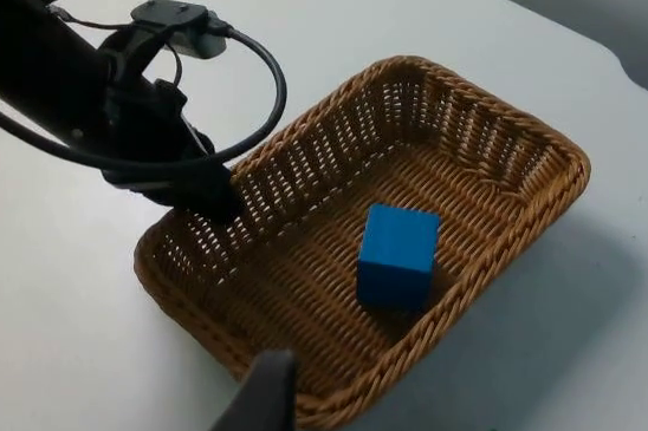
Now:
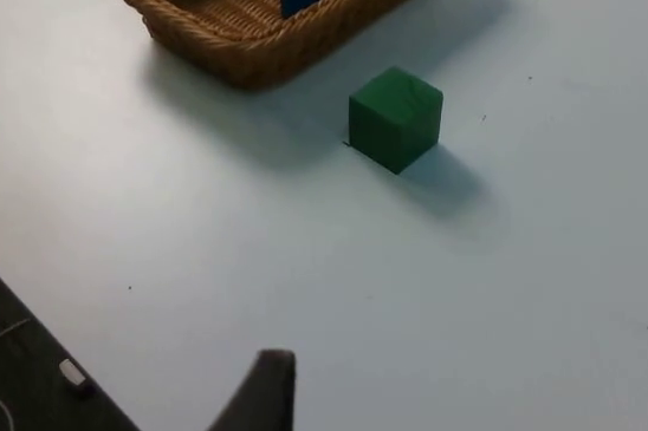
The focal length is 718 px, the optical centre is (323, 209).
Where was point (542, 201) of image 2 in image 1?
out of view
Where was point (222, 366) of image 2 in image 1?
out of view
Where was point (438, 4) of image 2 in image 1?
[548, 265]
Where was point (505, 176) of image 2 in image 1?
out of view
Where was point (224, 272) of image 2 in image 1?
out of view
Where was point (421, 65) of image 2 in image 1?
[536, 374]
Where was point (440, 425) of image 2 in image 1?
out of view
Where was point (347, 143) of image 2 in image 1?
out of view
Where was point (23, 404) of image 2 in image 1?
out of view
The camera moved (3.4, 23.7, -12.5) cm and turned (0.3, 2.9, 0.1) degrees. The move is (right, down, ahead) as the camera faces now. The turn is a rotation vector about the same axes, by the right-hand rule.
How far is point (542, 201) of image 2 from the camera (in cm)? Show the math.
In image 1: out of view, so can't triangulate
Estimated depth ≈ 51.5 cm
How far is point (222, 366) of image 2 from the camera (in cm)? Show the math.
In image 1: out of view, so can't triangulate
Estimated depth ≈ 43.3 cm
